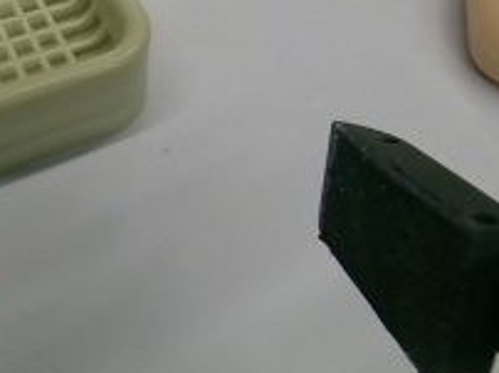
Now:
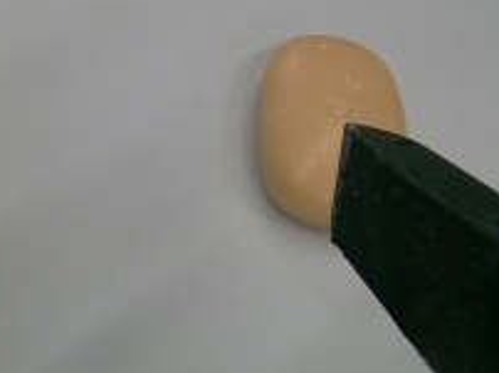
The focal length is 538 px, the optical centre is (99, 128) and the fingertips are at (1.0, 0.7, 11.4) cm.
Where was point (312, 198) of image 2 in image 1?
out of view
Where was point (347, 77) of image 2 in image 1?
out of view
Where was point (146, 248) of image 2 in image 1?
[346, 91]
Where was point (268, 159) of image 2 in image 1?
[480, 23]
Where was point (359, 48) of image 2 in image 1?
out of view
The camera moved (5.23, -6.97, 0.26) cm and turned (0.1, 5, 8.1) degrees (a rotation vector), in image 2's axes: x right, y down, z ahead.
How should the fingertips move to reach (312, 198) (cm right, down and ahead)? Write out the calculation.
In image 1: out of view, so can't triangulate
Depth by eye ≈ 19.6 cm
Right of the camera = (x - centre x) × depth / focal length = (312 - 99) × 19.6 / 538 = 7.8 cm
Down from the camera = (y - centre y) × depth / focal length = (198 - 128) × 19.6 / 538 = 2.6 cm
Offset = (right, down, depth) - fingertips = (7.8, 2.6, 19.6) - (1.0, 0.7, 11.4) = (6.8, 1.9, 8.2) cm
Is that point where the fingertips would close? no
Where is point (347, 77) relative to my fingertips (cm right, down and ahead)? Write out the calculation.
In image 1: out of view, so can't triangulate
Depth by eye ≈ 21.7 cm
Right of the camera = (x - centre x) × depth / focal length = (347 - 99) × 21.7 / 538 = 10.0 cm
Down from the camera = (y - centre y) × depth / focal length = (77 - 128) × 21.7 / 538 = -2.1 cm
Offset = (right, down, depth) - fingertips = (10.0, -2.1, 21.7) - (1.0, 0.7, 11.4) = (9.0, -2.8, 10.3) cm
Is that point where the fingertips would close? no
